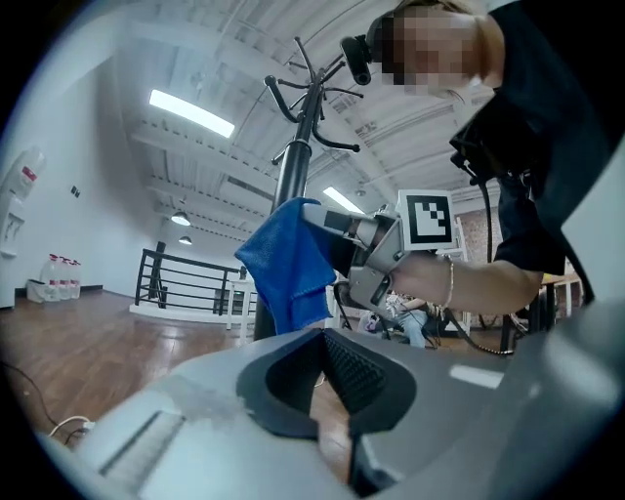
Q: Quick one: point [238, 173] nearer the lens than point [276, 121]?
A: no
Q: Where along the depth axis is point [197, 204], counting from the camera in m? Roughly is fine.
A: 3.4 m
Q: Need to know the nearer one: point [229, 318] or point [349, 187].
A: point [229, 318]
Q: Is it the case that point [250, 166] lies farther from the camera than point [333, 253]?
A: yes
Q: How far would I have to move to get from point [276, 121] to point [197, 204] in a straight line in m? Roughly is fine.
A: 3.3 m
Q: I'm wondering how far point [349, 187] is from point [238, 173]. [m] Roughly is fine.
A: 2.3 m
